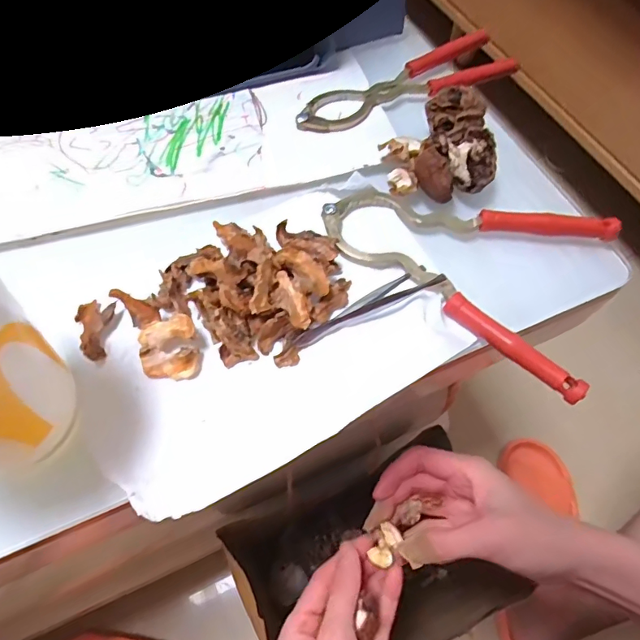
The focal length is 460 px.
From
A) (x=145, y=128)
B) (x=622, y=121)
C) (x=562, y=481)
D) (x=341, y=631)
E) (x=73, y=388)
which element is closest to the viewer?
(x=73, y=388)

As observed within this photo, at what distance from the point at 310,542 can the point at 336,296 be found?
1.451 ft

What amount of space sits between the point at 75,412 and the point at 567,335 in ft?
2.728

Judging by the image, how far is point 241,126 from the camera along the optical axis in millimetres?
299

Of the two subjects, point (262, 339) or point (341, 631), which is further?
point (341, 631)

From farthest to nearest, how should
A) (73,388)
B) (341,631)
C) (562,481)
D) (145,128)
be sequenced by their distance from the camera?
(562,481)
(145,128)
(341,631)
(73,388)

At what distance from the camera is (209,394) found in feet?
0.714

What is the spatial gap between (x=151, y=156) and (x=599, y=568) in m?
0.362

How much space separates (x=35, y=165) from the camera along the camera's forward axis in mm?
281

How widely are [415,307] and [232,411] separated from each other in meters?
0.103

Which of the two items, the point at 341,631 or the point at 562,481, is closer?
the point at 341,631

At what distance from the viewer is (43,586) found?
0.541m

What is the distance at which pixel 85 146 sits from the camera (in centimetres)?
28.8

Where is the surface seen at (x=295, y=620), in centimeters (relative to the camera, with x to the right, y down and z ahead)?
(-1.6, 19.0, 29.3)

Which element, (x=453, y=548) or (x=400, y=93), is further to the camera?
(x=400, y=93)

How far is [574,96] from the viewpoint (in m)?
0.845

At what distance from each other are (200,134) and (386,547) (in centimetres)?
29.4

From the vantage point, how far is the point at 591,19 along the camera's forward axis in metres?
0.775

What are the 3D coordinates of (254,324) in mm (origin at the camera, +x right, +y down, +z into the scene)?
(-32, 2, 225)

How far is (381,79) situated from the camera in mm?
318

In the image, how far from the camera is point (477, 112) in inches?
11.03

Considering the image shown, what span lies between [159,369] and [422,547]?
193 millimetres

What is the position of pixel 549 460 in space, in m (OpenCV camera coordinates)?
(0.326, 0.199, 0.659)
